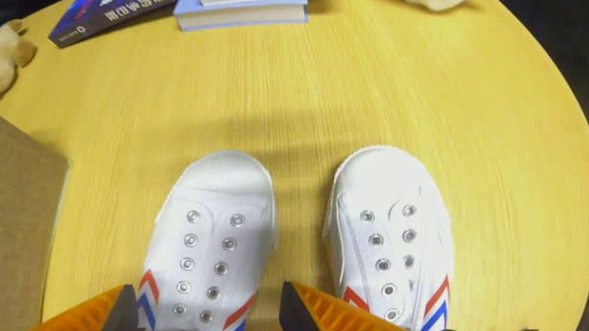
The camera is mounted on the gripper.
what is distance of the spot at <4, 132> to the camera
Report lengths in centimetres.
approx. 17.6 centimetres
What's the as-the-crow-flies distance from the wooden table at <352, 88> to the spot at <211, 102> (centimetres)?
approx. 14.3 centimetres
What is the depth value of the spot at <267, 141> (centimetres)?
approx. 27.6 centimetres
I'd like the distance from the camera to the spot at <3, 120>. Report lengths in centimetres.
approx. 17.5 centimetres
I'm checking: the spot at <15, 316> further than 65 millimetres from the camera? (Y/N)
Y
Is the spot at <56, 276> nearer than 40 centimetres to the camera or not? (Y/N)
Y
